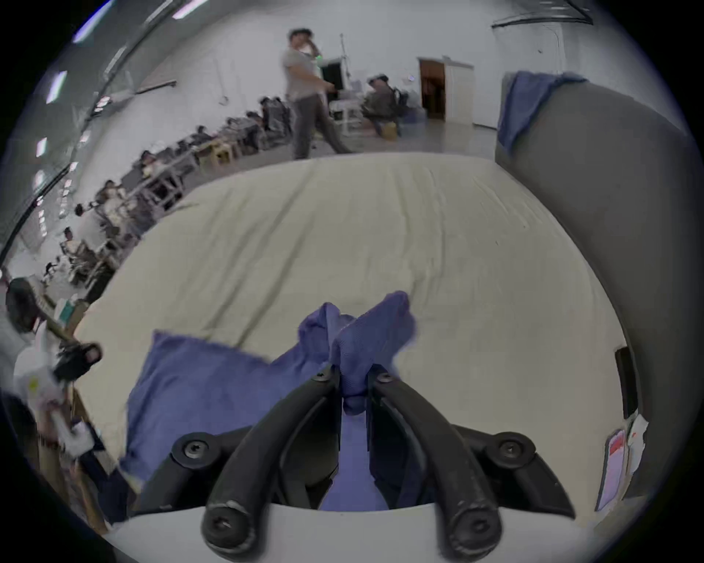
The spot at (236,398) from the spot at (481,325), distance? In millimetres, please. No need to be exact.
From the spot at (236,398) to the spot at (481,325) it is 414 mm.
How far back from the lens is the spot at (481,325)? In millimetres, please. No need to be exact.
In camera coordinates, the spot at (481,325) has a depth of 301 mm.
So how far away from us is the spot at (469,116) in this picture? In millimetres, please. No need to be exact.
From the look of it, the spot at (469,116) is 4358 mm from the camera.
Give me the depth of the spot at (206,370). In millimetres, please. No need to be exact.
In camera coordinates, the spot at (206,370) has a depth of 296 mm.
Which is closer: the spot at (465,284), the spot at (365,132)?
Looking at the spot at (465,284) and the spot at (365,132), the camera sits closer to the spot at (465,284).
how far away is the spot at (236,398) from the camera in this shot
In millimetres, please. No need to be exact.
The spot at (236,398) has a depth from the camera of 261 mm.
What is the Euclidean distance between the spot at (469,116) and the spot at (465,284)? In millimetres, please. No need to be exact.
From the spot at (469,116) to the spot at (465,284) it is 7280 mm.
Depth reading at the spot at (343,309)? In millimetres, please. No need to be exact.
Seen from the camera, the spot at (343,309) lies at a depth of 358 mm.
